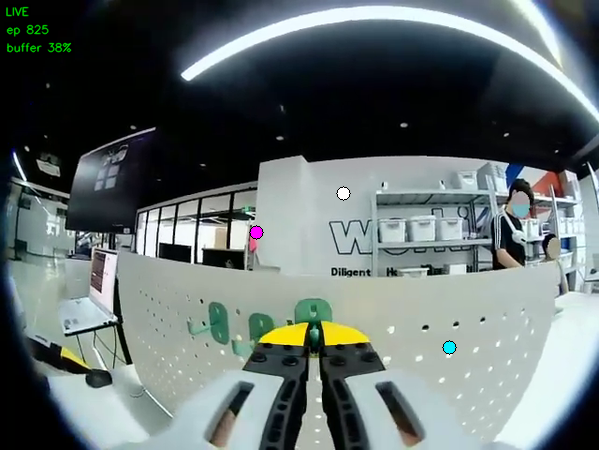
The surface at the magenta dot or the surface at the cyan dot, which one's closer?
the surface at the cyan dot

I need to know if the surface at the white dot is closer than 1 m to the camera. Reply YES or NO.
NO

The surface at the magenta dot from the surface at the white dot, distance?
approximately 1.35 m

